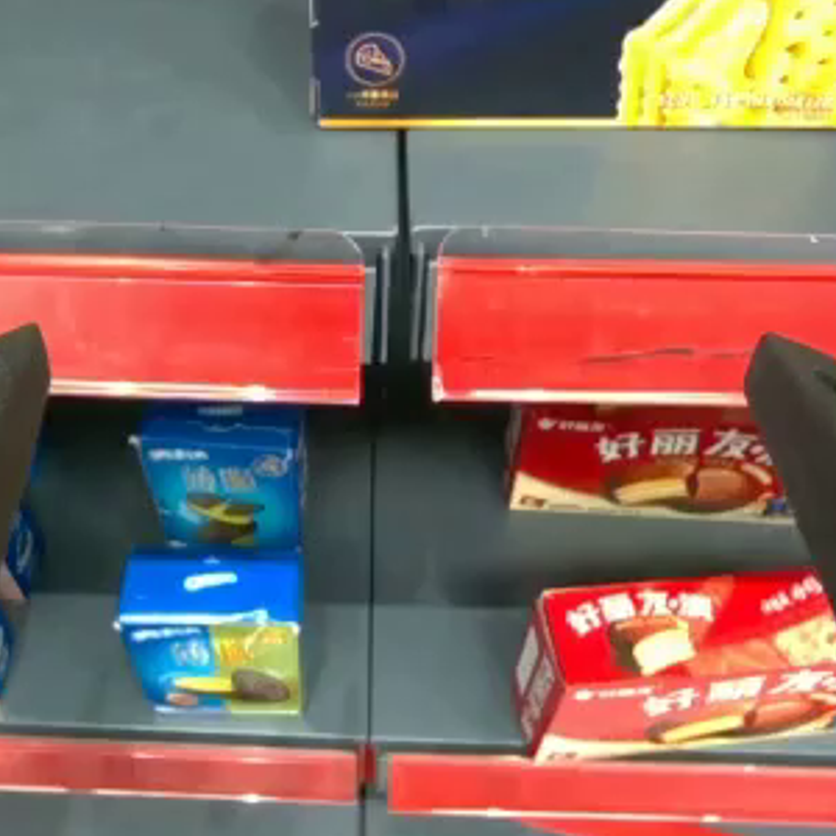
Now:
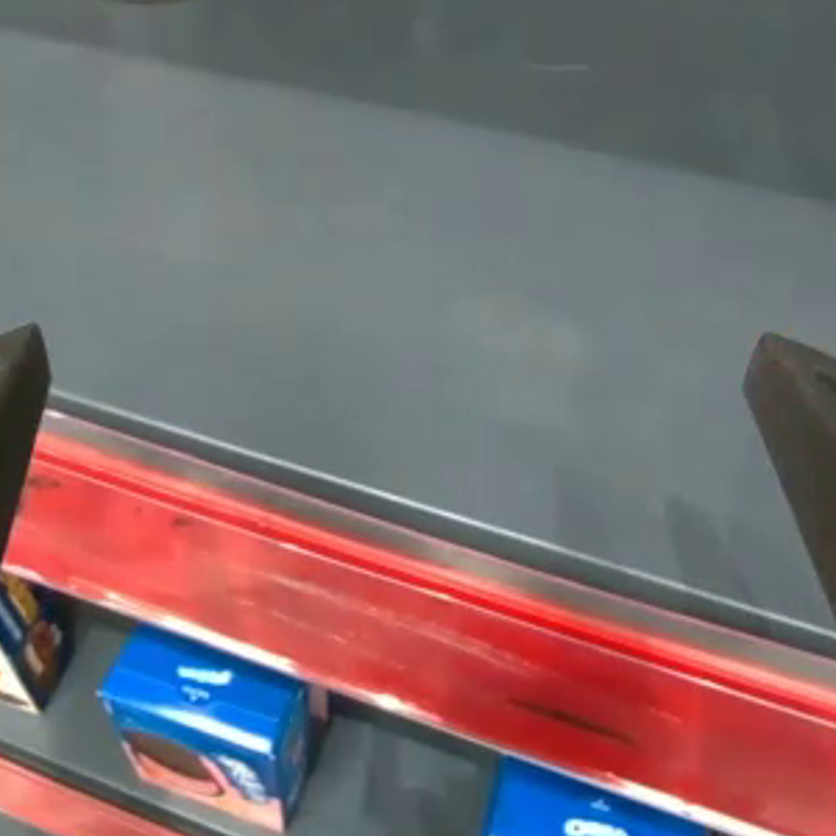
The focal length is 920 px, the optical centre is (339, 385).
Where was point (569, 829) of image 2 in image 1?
[181, 580]
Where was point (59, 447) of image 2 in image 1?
out of view
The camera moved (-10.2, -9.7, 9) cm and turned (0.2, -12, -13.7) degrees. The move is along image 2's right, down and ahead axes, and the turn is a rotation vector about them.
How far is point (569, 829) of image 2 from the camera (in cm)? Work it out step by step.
In image 1: (181, 580)
Lens distortion: small
With the camera's turn undone = (181, 580) rotated by (-0.2, 12, 13.7) degrees = (332, 560)
Parallax in y = 560 − 829 = -269 px
Pixels from centre = 560 − 385 = 175 px
Depth = (focal length × move down − pixels from centre × move ahead) / parallax = (920 × (-9.7) − 175 × 9) / (-269) = (-8924 − 1575) / (-269) = -10499 / (-269) = 39.0 cm
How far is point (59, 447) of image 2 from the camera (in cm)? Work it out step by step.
In image 1: out of view, so can't triangulate
Depth by eye ≈ 19.0 cm
